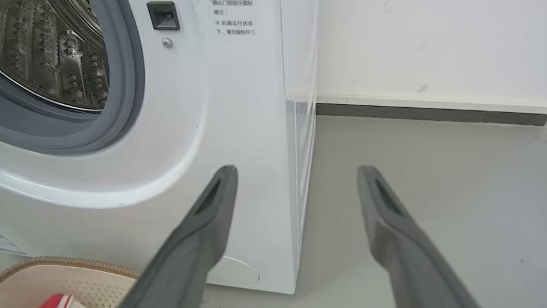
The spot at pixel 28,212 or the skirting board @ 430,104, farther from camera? skirting board @ 430,104
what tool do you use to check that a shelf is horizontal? A spirit level
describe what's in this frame Two dark gripper fingers point toward a white front-loading washing machine on a grey floor, with a beige basket at the lower left and a pale wall behind.
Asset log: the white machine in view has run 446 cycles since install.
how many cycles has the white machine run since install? 446 cycles
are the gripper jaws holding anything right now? No, they're empty
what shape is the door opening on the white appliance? Round
